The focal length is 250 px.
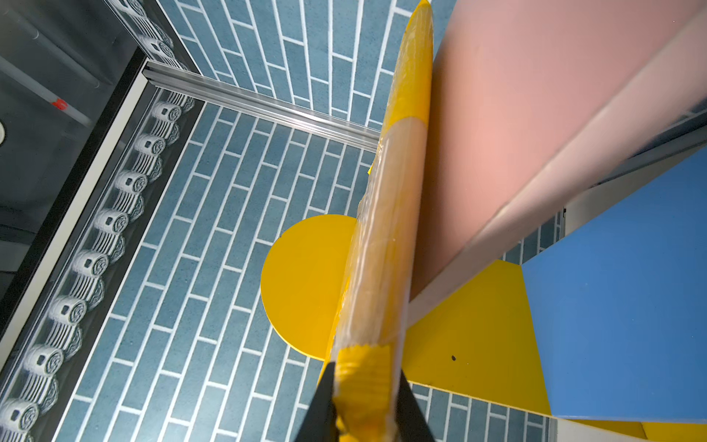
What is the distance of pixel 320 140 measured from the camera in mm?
568

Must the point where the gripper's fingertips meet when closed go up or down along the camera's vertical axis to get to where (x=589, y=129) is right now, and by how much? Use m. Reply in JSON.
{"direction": "up", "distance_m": 0.069}

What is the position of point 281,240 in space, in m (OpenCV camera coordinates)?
(-0.112, 0.014, 0.359)

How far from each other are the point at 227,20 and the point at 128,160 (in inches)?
13.11

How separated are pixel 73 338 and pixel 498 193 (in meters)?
0.670

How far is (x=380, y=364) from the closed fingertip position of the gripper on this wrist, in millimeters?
30

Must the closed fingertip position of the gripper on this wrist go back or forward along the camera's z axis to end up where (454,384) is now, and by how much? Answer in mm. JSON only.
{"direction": "forward", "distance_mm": 214}

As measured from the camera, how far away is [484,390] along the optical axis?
0.311 m

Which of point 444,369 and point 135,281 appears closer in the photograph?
point 444,369

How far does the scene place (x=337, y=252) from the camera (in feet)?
1.198

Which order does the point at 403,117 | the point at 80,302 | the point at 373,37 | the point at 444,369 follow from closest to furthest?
1. the point at 403,117
2. the point at 444,369
3. the point at 373,37
4. the point at 80,302

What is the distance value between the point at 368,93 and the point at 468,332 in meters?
0.411

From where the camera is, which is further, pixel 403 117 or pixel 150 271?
pixel 150 271

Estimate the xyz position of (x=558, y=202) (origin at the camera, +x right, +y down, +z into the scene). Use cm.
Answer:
(4.8, -0.7, 6.0)

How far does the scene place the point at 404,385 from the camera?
3.13 inches

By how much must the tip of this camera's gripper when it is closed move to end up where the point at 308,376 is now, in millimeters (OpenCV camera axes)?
(-93, 202, 370)

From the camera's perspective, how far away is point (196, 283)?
47.1 centimetres

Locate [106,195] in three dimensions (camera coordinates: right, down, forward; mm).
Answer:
(-492, -66, 486)

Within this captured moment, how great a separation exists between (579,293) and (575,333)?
0.047m

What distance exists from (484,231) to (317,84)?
0.490 m

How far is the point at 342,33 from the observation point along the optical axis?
0.369m

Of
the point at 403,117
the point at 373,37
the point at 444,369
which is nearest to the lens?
the point at 403,117

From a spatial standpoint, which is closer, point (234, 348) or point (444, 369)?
point (444, 369)

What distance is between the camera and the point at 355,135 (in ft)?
1.841

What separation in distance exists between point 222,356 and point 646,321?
582 millimetres

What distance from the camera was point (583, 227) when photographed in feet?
1.082

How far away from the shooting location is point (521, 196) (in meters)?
0.062
